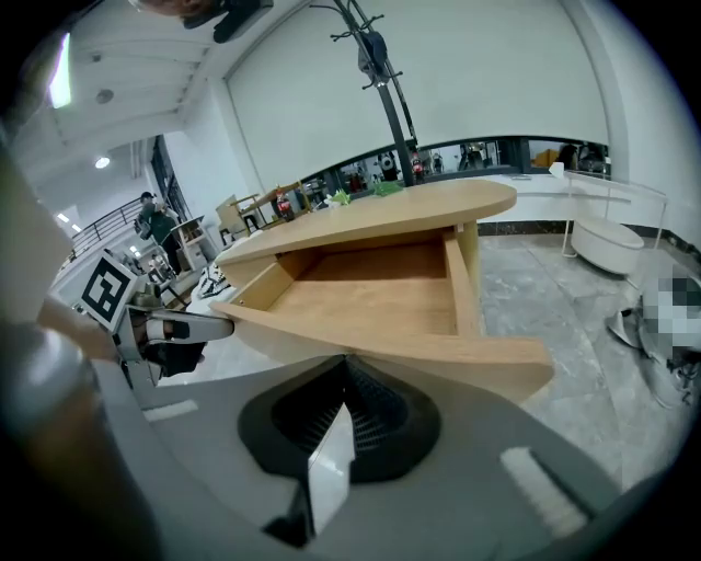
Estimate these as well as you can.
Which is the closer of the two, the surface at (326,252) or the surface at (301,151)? The surface at (326,252)
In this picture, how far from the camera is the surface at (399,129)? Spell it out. Sixty-three centimetres
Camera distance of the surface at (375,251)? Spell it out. Thirty-seven centimetres
